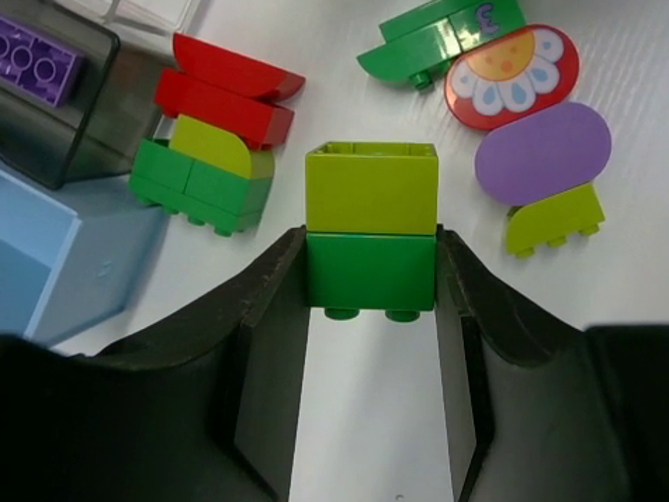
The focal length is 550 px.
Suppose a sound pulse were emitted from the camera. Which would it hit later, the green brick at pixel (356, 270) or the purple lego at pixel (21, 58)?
the purple lego

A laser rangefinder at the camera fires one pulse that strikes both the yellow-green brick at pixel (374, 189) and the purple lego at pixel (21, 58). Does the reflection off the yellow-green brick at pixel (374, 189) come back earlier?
yes

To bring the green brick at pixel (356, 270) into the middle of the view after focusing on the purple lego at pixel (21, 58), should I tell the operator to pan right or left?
right

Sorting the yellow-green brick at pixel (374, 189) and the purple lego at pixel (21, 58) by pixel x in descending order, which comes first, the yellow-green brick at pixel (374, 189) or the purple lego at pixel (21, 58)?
the yellow-green brick

